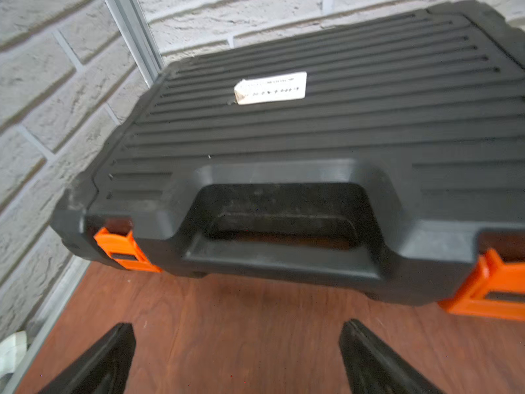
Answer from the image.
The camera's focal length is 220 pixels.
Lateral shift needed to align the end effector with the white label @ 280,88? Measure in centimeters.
3.5 cm right
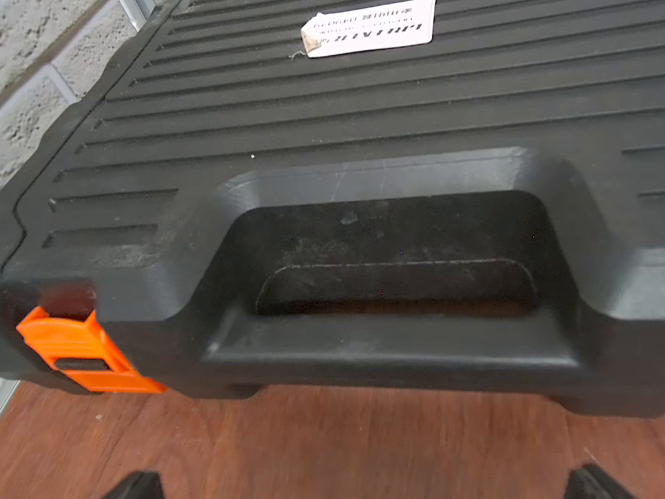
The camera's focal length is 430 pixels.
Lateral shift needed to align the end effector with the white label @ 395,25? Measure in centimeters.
1.2 cm right
